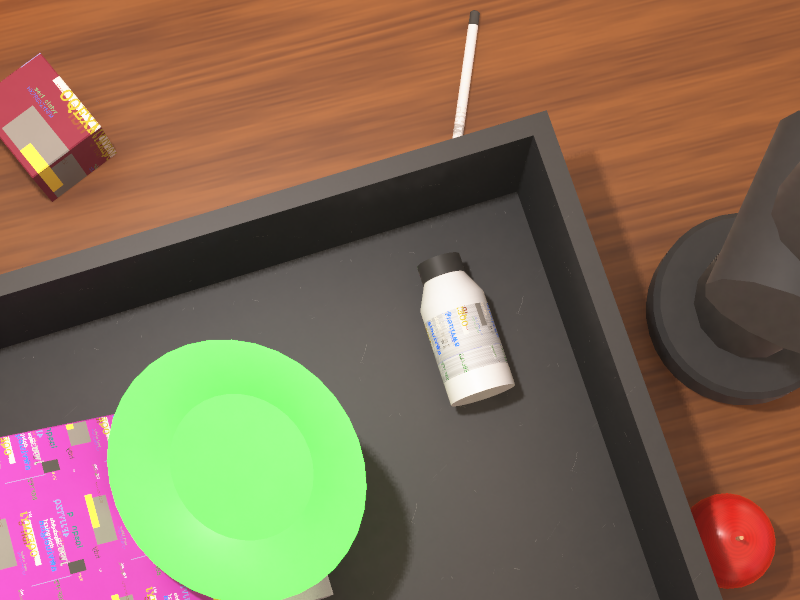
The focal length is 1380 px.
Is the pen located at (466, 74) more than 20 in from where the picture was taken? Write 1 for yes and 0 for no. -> 1
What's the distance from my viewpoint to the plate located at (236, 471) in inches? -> about 32.4 in
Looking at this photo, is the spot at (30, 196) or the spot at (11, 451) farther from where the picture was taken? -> the spot at (30, 196)
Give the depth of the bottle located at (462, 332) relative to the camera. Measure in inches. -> about 35.2 in
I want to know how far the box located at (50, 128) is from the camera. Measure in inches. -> about 36.0 in
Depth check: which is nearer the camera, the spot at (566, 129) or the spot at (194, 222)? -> the spot at (194, 222)
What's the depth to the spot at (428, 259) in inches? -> about 36.0 in
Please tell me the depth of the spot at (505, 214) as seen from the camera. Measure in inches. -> about 37.7 in
